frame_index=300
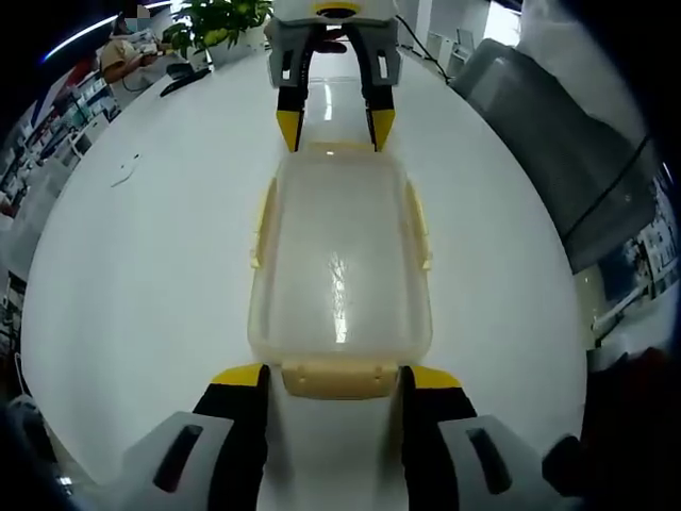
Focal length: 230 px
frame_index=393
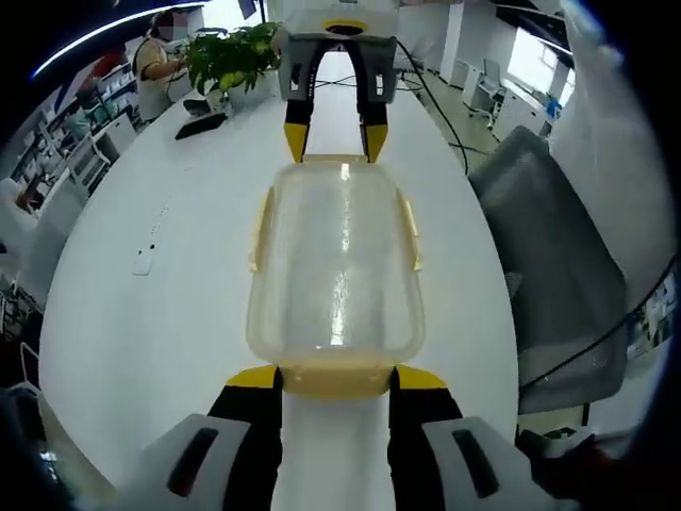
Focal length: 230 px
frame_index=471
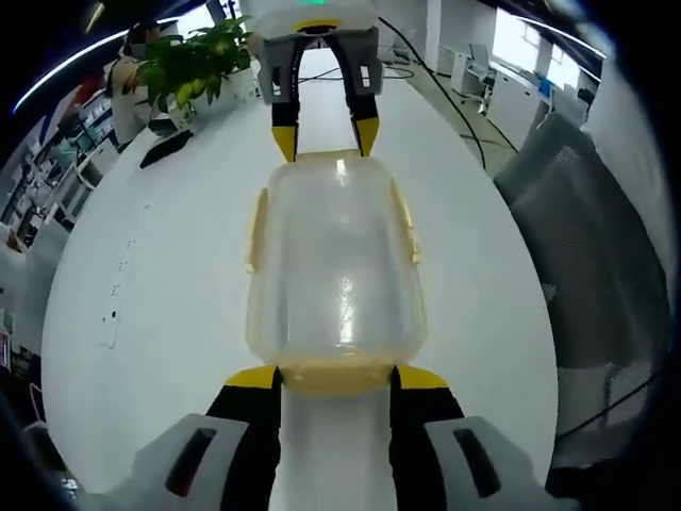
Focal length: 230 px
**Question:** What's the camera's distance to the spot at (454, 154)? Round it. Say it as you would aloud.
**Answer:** thirty-one centimetres

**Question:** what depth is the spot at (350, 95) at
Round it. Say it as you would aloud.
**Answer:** fourteen centimetres

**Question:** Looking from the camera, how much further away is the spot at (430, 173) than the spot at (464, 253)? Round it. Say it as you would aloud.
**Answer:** six centimetres

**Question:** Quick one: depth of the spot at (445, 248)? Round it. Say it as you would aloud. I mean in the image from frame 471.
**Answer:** twenty-two centimetres

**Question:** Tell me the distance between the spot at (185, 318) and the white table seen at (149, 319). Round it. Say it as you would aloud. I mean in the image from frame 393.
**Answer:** eight centimetres

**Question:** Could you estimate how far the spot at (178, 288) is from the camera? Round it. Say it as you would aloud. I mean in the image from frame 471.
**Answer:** twenty-two centimetres

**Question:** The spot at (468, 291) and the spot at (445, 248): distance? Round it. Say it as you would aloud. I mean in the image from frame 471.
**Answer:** five centimetres

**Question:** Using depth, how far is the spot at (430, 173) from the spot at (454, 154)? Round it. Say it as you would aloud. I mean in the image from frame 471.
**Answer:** nine centimetres

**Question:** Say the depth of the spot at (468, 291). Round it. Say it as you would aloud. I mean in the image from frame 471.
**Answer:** twenty centimetres

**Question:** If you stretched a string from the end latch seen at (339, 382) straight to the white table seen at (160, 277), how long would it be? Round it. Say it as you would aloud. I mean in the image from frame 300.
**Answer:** sixteen centimetres

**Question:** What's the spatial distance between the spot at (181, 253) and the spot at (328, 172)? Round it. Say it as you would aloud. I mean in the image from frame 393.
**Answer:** twenty-six centimetres

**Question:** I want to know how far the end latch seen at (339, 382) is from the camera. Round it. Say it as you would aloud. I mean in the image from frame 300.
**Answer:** ten centimetres

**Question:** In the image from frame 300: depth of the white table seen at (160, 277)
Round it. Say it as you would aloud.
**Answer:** fourteen centimetres

